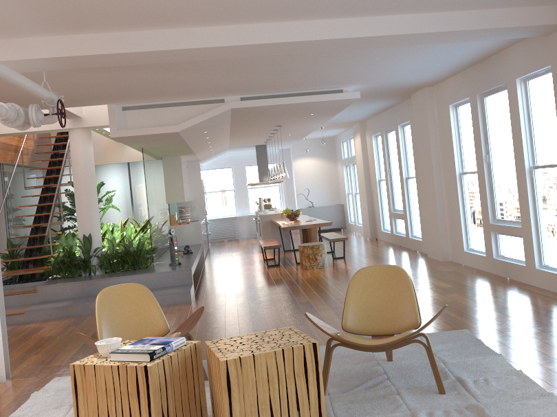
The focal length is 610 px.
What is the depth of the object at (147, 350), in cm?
348.4
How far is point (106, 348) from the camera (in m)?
3.494
